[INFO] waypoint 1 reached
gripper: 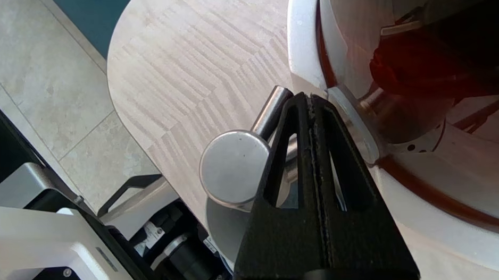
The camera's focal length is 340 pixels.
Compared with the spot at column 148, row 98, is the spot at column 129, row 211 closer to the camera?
no

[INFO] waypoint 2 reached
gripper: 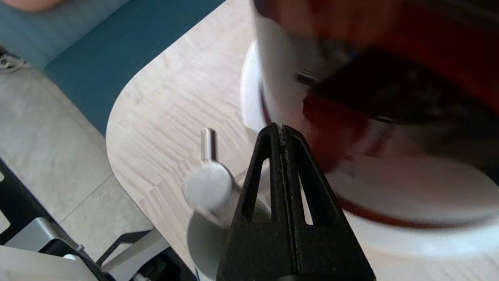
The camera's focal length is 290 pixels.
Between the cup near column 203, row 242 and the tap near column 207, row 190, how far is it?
approx. 12.0 cm

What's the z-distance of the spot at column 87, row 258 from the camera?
approx. 47.1 cm

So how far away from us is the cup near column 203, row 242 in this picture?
approx. 24.1 cm

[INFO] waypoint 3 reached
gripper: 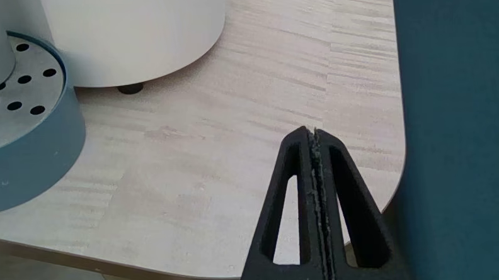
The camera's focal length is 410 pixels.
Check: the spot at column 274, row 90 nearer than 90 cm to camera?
yes

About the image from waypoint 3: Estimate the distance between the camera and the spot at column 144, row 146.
approx. 30.0 cm

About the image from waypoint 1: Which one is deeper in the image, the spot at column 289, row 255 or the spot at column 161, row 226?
the spot at column 161, row 226

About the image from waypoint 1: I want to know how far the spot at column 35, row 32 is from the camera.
approx. 161.0 cm

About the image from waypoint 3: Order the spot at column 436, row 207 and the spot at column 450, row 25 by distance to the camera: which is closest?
the spot at column 436, row 207

